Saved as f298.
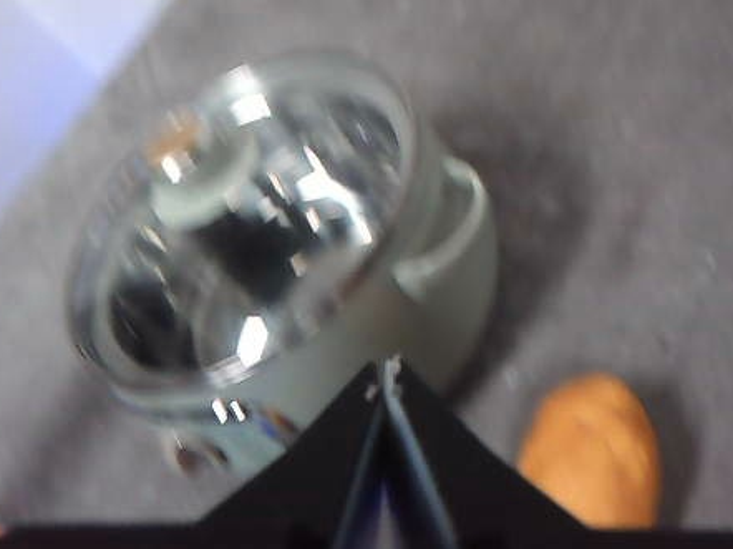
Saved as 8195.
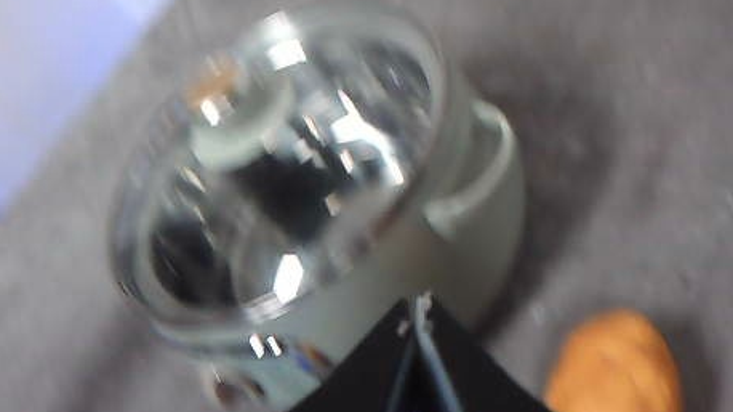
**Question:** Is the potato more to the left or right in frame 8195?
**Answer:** right

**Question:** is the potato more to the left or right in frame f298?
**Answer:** right

